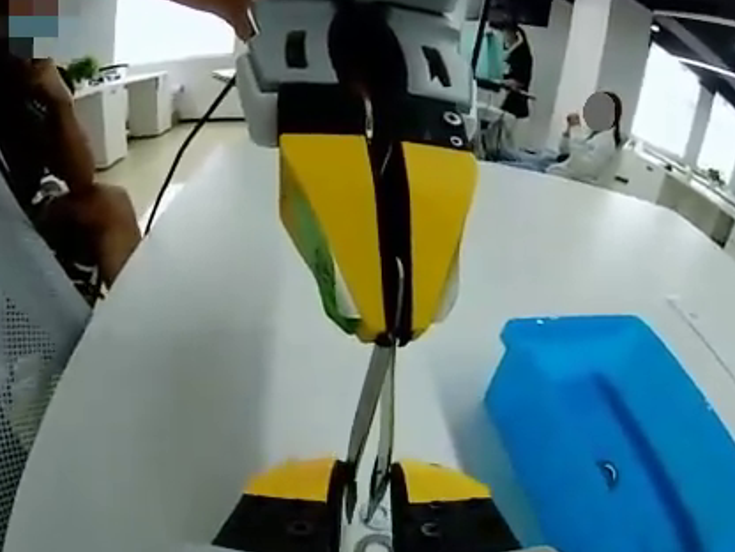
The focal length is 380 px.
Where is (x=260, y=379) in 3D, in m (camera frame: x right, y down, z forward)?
(-0.059, 0.057, 0.195)

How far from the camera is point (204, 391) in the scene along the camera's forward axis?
0.180m

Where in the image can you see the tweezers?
(371, 400)

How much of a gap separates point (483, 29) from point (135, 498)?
200.4cm

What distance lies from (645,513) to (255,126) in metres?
0.256

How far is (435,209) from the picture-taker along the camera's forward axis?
3.42 inches

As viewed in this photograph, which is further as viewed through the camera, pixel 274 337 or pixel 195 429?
pixel 274 337

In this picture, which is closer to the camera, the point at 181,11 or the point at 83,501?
the point at 83,501

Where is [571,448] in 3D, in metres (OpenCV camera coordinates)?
(0.083, 0.069, 0.123)

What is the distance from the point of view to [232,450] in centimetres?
15.5

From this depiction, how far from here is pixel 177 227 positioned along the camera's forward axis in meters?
0.325

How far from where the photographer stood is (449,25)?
0.123 m

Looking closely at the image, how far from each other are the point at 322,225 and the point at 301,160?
0.058 feet

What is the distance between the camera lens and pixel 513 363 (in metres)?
0.172

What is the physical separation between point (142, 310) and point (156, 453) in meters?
0.115

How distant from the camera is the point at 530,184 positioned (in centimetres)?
62.4

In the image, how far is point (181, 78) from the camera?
3.492 metres

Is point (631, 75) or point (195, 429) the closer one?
point (195, 429)
